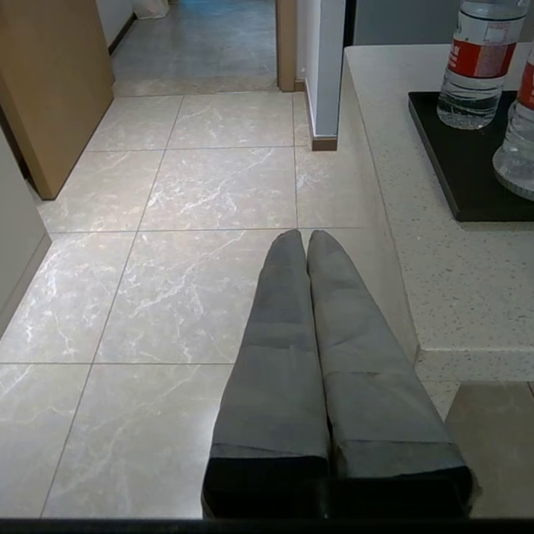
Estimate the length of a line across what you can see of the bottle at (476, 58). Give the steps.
Physical size ≈ 6.2 cm
Endpoints: (450, 51), (508, 68)
Apparent size = sqrt((508 - 450)^2 + (68 - 51)^2) = 60 px
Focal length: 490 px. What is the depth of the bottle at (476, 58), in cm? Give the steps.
Distance = focal length * physical size / apparent size = 490 * 6.2 / 60 = 50.6 cm
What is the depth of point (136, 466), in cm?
116.9
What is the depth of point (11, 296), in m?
1.543
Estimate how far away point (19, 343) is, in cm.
145.8
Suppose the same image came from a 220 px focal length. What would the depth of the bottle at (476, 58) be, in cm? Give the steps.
Distance = focal length * physical size / apparent size = 220 * 6.2 / 60 = 22.7 cm
